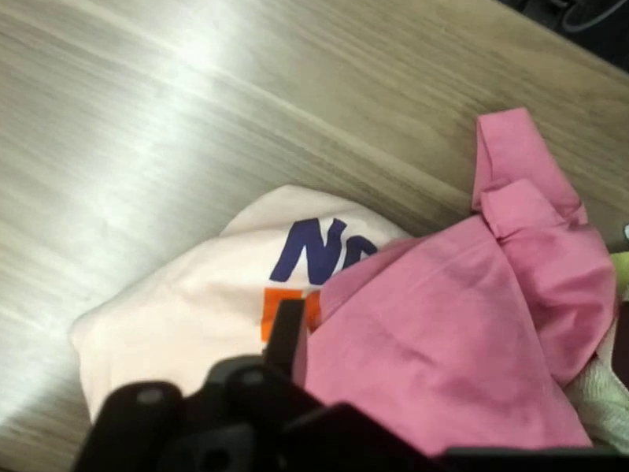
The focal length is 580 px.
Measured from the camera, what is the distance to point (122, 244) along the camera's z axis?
0.34 metres

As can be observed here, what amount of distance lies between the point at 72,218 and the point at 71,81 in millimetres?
76

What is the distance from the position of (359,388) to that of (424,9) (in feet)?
0.70

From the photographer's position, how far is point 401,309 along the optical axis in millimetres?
274

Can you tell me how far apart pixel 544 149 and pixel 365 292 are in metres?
0.14

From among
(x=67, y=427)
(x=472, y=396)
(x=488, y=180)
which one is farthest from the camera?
(x=67, y=427)

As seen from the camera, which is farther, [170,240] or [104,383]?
[170,240]

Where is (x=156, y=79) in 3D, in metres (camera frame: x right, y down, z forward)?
(-0.087, -0.087, 0.329)

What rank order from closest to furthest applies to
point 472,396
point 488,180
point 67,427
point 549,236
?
point 472,396 → point 549,236 → point 488,180 → point 67,427

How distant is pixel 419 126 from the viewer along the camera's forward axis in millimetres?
332

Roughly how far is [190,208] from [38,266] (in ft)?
0.30

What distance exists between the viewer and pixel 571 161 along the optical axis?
33.4 cm

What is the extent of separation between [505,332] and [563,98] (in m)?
0.15

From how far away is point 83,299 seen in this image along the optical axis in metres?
0.34

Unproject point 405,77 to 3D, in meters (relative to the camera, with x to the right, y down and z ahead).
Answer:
(0.052, -0.091, 0.330)

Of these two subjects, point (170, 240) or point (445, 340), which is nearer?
point (445, 340)

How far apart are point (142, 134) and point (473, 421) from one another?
233 millimetres

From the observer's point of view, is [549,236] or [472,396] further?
[549,236]

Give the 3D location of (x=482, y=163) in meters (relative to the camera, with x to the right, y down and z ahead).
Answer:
(0.096, -0.041, 0.322)

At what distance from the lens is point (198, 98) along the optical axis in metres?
0.33

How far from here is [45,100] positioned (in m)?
0.33

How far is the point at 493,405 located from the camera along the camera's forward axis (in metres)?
0.27

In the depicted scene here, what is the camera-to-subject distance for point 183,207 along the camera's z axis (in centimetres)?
33.6
